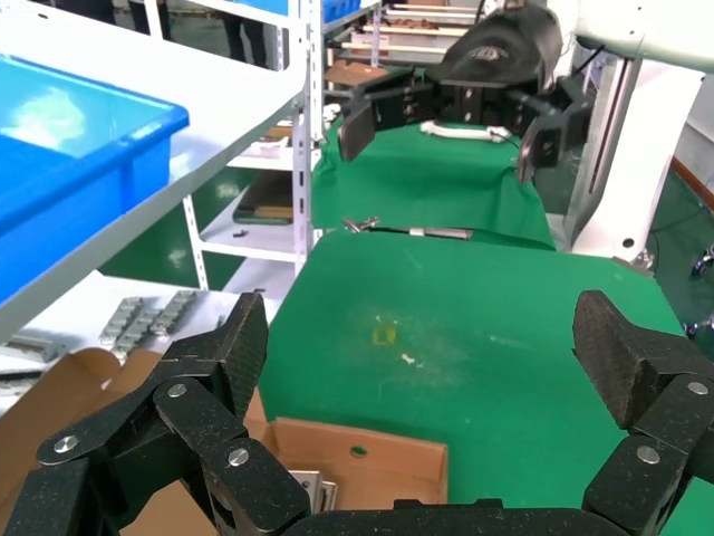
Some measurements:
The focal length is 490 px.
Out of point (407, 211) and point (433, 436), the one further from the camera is point (407, 211).
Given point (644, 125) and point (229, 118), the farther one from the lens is point (644, 125).
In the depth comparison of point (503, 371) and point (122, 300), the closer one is point (503, 371).
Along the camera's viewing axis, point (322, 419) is 22.7 inches out.
